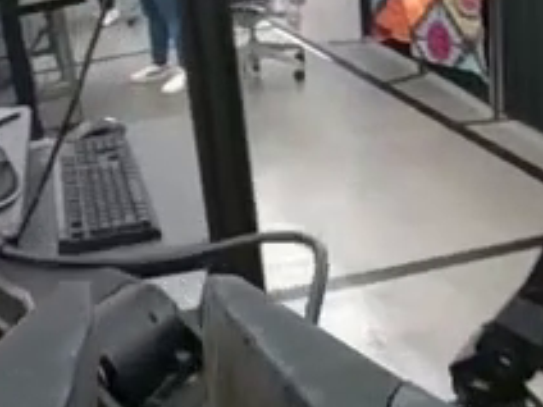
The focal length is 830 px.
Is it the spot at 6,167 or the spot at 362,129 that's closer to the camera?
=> the spot at 6,167
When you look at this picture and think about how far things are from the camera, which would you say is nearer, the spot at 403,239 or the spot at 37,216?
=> the spot at 37,216
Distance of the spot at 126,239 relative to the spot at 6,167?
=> 0.25 metres
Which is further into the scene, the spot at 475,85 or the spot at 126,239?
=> the spot at 475,85
